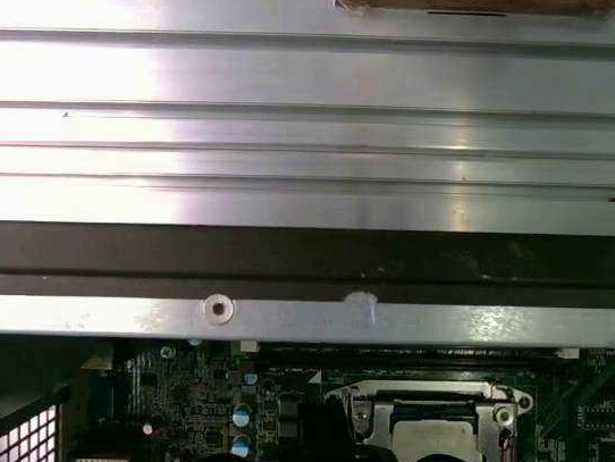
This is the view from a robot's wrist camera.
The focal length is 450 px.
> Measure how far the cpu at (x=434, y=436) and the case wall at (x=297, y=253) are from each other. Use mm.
approx 178 mm
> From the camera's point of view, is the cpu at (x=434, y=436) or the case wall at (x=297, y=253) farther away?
The cpu sits farther back.
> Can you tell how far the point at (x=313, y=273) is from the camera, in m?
About 0.071 m.
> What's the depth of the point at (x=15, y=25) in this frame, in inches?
9.7 in or so.
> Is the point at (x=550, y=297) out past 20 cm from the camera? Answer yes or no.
No.
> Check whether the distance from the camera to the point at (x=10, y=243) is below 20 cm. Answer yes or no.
Yes.
